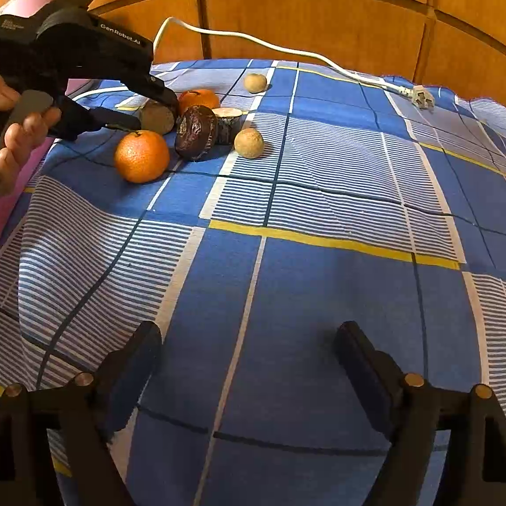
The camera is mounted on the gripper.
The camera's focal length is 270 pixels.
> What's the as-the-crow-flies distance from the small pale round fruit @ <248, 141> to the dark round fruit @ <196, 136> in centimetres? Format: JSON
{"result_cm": 3.7}
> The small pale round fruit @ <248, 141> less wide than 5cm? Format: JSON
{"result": true}
